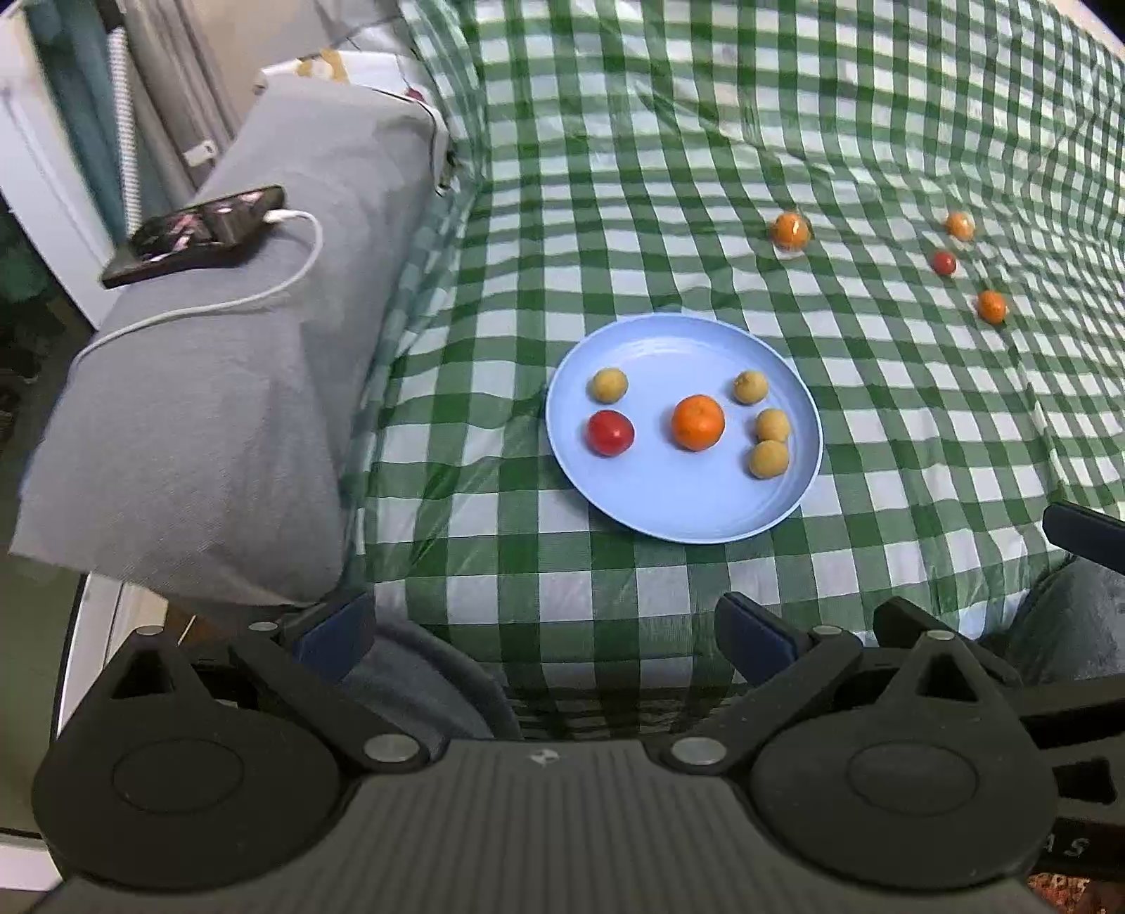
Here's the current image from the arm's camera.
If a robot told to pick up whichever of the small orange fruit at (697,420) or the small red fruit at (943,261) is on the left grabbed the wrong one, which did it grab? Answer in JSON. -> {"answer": "the small red fruit"}
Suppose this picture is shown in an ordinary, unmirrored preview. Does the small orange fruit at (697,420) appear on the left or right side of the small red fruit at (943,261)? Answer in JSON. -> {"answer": "left"}
